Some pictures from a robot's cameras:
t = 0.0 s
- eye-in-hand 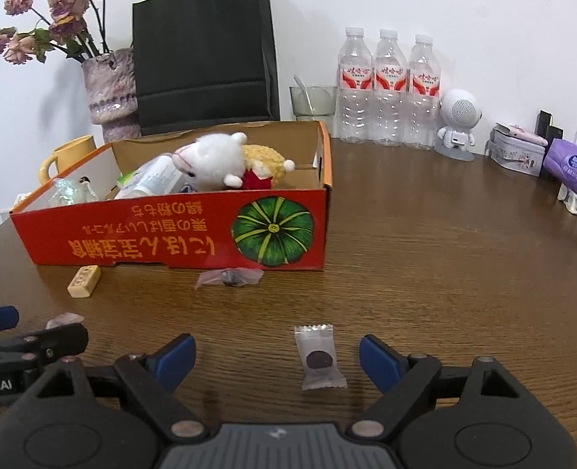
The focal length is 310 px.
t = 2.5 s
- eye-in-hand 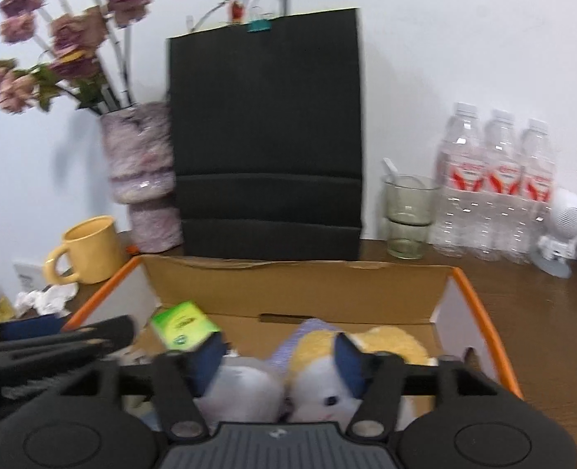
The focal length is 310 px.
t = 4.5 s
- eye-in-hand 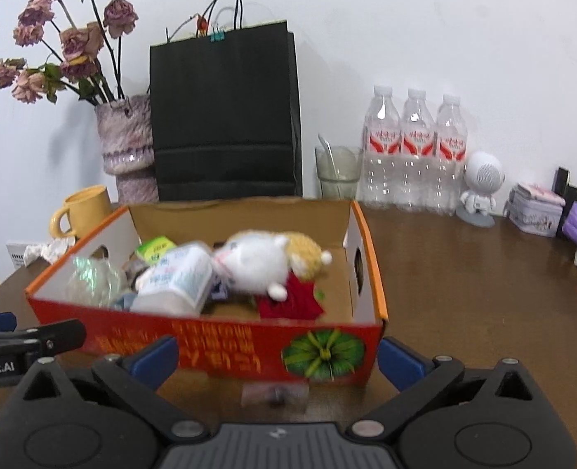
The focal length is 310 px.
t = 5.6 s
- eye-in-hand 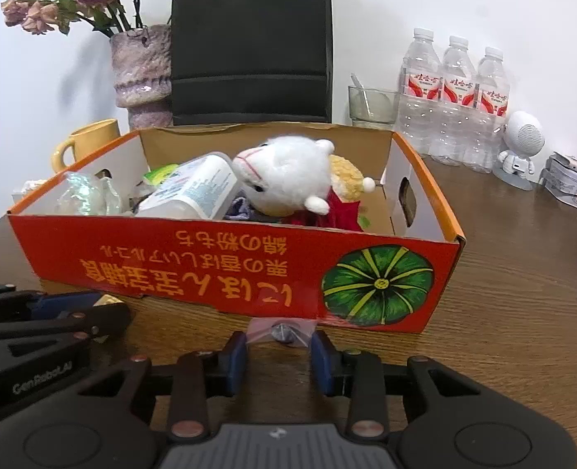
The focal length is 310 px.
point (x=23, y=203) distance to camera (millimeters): 195
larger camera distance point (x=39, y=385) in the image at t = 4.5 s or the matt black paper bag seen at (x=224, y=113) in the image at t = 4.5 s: matt black paper bag seen at (x=224, y=113) in the image at t = 4.5 s
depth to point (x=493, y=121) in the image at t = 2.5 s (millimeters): 355
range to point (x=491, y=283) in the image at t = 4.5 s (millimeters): 336
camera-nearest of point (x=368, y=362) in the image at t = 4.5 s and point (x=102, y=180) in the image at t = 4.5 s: point (x=368, y=362) in the image at t = 4.5 s
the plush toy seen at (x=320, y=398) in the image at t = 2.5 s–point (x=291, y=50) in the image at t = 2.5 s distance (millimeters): 344
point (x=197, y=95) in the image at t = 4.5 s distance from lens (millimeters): 461
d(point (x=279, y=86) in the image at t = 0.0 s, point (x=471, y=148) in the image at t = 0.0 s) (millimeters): 417
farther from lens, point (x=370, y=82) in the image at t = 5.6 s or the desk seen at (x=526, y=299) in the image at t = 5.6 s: point (x=370, y=82) in the image at t = 5.6 s
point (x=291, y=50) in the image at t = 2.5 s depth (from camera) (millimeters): 311
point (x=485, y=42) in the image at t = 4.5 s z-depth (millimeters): 410
